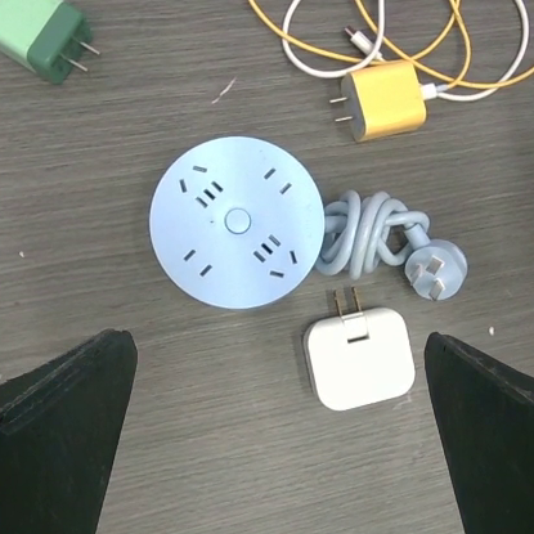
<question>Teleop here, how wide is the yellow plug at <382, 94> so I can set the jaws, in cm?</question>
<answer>Around 4.7 cm across.</answer>
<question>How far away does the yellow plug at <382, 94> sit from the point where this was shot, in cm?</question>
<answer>Looks like 31.2 cm.</answer>
